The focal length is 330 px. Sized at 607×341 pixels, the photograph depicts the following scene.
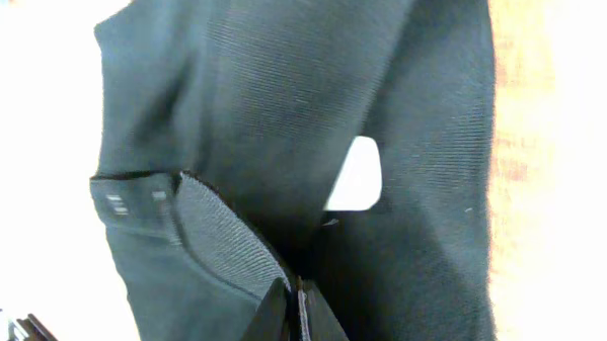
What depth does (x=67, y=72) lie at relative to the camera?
0.923ft

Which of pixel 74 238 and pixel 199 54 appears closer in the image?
pixel 199 54

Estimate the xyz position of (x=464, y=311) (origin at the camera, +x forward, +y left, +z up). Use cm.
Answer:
(12.1, -5.9, -5.2)

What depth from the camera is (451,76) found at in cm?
11.7

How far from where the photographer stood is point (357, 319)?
13.6cm

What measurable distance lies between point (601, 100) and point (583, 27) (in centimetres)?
2.4

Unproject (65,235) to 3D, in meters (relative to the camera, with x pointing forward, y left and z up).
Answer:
(0.342, 0.257, -0.070)

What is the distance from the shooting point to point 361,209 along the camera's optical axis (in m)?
0.14

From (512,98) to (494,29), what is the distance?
26mm

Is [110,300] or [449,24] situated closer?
[449,24]

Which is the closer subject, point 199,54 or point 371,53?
point 371,53

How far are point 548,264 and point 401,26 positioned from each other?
0.10m

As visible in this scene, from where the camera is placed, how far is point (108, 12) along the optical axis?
0.24 metres

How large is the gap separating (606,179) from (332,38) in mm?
107

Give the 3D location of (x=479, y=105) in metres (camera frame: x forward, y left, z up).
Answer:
(0.115, -0.061, 0.022)

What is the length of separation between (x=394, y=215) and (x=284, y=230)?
5.0 centimetres

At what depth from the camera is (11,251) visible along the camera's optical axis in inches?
17.43

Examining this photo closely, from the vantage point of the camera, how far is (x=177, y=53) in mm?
180

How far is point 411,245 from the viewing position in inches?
5.02

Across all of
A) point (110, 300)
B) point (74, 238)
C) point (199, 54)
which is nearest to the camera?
point (199, 54)

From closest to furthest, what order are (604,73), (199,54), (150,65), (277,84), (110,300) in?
1. (604,73)
2. (277,84)
3. (199,54)
4. (150,65)
5. (110,300)

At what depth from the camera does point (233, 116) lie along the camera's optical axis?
160 millimetres

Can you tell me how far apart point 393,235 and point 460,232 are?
0.02 metres
